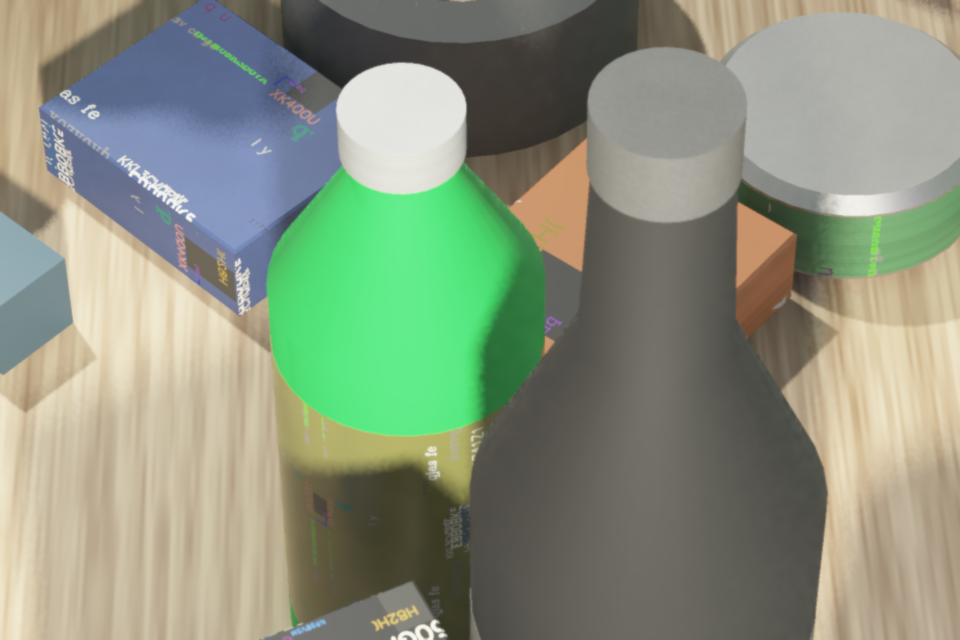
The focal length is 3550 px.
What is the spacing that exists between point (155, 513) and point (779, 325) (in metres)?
0.191

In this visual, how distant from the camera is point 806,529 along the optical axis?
2.426 ft

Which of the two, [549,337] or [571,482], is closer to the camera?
[571,482]

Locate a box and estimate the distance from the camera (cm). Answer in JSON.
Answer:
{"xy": [200, 146], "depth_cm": 104.4}

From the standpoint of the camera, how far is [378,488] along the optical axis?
0.873 meters

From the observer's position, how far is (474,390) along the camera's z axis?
2.792 ft

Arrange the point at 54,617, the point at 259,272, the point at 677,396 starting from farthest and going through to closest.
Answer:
the point at 259,272 → the point at 54,617 → the point at 677,396

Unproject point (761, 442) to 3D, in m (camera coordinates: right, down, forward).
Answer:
(0.057, 0.025, 0.723)

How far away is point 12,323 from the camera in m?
1.012

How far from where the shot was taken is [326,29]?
1063 mm

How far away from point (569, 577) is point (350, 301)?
134 mm

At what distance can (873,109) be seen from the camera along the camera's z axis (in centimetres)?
104.4

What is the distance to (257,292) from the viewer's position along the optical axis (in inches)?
40.79

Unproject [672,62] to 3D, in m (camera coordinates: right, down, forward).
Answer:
(0.037, -0.049, 0.675)

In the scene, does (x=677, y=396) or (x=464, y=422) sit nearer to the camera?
(x=677, y=396)

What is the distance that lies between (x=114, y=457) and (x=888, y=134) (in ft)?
0.799

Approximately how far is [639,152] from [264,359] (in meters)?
0.381

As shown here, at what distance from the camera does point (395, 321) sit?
2.747ft
